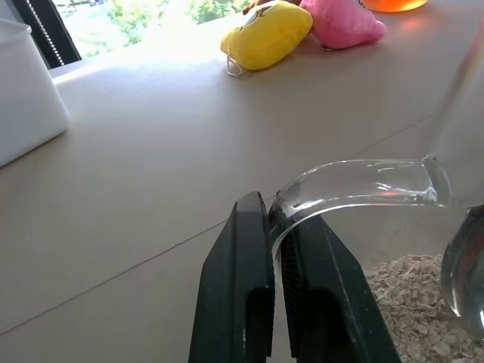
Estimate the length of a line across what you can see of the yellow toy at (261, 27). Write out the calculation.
True size ~ 6.2 cm
Endpoints: (247, 13), (287, 54)
Size in pixels = sqrt((287 - 247)**2 + (54 - 13)**2) = 57 px
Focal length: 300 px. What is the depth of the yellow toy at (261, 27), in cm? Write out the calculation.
Depth = focal length * true size / size in pixels = 300 * 6.2 / 57 = 32.6 cm
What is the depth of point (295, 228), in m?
0.074
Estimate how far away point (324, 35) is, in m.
0.343
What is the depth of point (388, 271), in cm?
14.0
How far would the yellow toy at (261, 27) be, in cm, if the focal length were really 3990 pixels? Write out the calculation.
Depth = focal length * true size / size in pixels = 3990 * 6.2 / 57 = 434.0 cm
